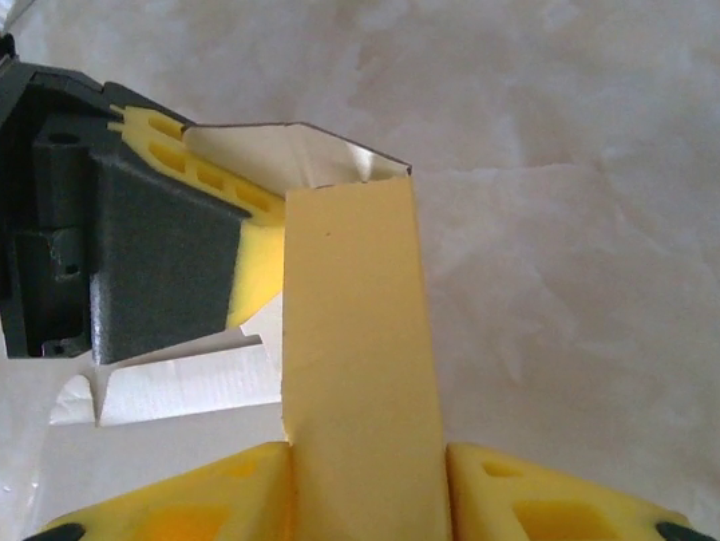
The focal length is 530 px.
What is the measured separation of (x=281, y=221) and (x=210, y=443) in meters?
0.154

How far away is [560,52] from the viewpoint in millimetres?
229

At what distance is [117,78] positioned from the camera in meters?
0.300

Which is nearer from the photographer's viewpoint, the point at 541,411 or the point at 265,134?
the point at 265,134

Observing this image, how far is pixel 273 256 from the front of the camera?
13.7cm

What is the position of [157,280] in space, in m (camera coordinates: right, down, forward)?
(-0.050, 0.002, 0.130)

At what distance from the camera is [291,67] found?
0.878 ft

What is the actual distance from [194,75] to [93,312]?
191mm

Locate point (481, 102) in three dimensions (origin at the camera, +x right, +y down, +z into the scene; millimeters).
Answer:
(55, -76, 236)

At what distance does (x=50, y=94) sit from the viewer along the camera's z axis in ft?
0.412

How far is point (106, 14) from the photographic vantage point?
0.310 meters

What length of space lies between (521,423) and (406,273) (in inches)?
5.47

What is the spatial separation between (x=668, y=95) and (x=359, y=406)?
202 millimetres

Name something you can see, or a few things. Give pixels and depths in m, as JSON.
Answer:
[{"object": "long yellow strip", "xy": [356, 331], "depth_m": 0.096}]

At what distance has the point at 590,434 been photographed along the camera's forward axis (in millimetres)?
204

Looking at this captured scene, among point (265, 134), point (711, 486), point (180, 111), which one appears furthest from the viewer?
point (180, 111)

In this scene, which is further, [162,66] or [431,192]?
[162,66]

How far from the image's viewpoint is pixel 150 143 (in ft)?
0.421
